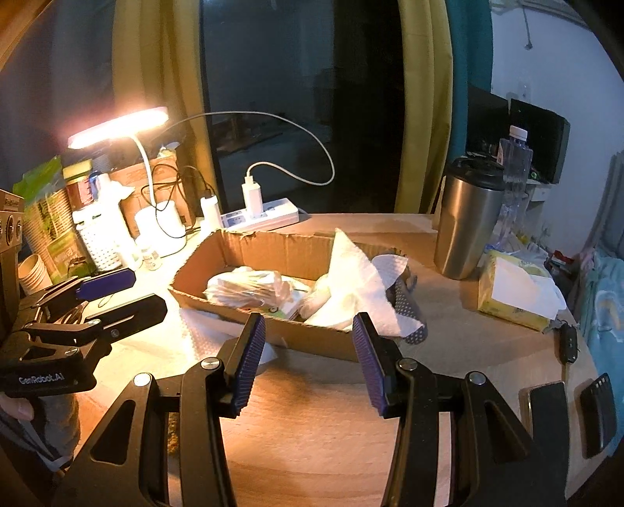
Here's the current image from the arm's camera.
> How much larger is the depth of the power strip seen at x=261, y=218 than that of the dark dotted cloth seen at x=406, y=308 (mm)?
about 253mm
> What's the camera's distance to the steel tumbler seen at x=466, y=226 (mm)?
about 261mm
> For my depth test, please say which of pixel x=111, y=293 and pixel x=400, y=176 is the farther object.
pixel x=400, y=176
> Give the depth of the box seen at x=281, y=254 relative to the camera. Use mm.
about 326mm
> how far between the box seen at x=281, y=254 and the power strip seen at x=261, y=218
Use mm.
about 140mm
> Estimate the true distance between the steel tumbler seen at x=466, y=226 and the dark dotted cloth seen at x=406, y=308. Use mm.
about 166mm
